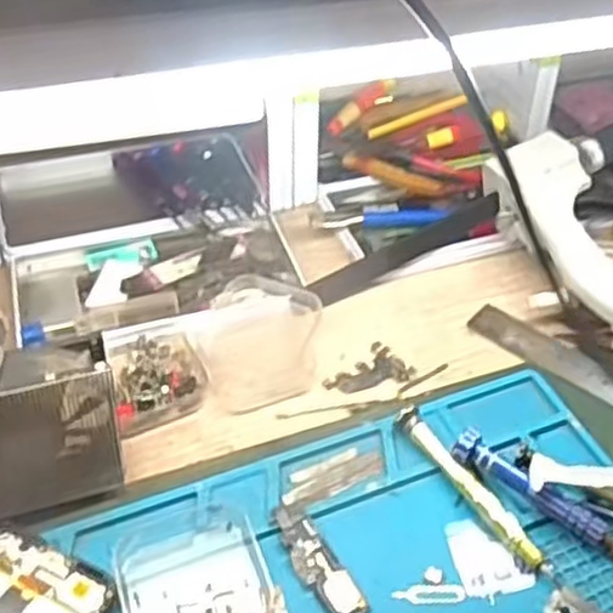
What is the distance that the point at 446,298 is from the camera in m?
0.557

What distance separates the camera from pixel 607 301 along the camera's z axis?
0.487m

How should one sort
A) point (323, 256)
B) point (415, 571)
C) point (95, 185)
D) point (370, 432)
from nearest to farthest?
point (415, 571) < point (370, 432) < point (323, 256) < point (95, 185)

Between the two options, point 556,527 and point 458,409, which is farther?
point 458,409

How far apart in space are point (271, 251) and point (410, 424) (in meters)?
0.184

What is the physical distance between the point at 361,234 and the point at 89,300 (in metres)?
0.192

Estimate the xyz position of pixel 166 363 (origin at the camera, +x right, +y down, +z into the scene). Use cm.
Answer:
(-8.1, 3.3, 50.3)

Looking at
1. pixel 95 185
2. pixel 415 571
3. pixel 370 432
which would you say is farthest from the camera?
pixel 95 185

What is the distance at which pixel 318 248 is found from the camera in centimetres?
59.3

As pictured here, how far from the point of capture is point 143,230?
59.7 cm

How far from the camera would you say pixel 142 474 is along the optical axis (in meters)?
0.454

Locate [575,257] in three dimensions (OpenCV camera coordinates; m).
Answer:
(0.170, -0.030, 0.513)

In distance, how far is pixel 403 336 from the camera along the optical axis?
0.529 meters

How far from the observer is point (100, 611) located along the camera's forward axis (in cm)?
38.8

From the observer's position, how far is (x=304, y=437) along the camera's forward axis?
1.548 ft

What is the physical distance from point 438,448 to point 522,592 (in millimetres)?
82

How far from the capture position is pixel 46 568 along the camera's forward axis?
0.401 metres

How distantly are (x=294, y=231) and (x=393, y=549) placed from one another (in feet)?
0.858

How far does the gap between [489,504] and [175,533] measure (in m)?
0.155

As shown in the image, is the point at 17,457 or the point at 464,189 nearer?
the point at 17,457

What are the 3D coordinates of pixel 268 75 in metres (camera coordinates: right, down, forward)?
(-0.025, -0.156, 0.553)

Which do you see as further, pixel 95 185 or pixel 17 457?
pixel 95 185

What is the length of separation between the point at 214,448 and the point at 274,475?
0.041 m
